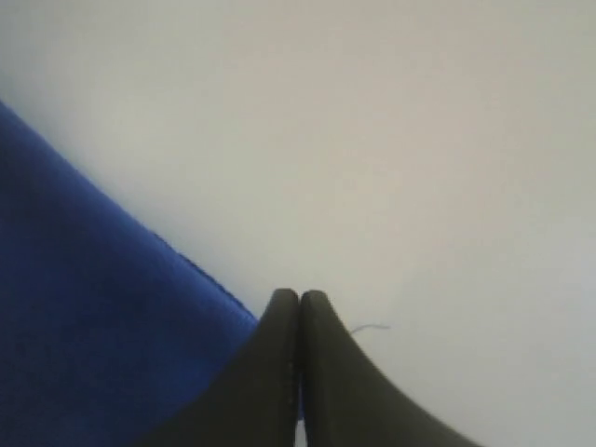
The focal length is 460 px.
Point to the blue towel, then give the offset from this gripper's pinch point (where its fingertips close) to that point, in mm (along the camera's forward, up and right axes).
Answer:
(84,317), offset (38, -5, -74)

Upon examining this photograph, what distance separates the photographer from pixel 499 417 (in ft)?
0.543

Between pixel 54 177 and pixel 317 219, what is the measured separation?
0.097 m

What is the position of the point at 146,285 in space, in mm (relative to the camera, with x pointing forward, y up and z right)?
(160, -28, -52)

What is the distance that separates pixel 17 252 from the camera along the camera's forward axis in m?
0.162

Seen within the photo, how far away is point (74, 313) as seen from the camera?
0.520ft

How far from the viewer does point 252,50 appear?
0.186 metres

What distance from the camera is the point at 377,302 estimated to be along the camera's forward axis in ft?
0.563

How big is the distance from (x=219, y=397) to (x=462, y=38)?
0.168 meters

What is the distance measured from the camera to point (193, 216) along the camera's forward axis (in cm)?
17.6

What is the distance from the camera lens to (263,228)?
0.577 ft

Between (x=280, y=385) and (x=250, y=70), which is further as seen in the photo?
(x=250, y=70)

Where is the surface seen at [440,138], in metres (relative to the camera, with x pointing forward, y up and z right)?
(0.180, 0.026, 0.056)

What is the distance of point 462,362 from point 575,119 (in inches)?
4.05

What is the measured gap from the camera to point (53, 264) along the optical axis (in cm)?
16.1

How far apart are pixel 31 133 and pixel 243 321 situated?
107 mm

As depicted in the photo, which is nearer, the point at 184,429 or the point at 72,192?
the point at 184,429

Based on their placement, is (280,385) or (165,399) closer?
(280,385)
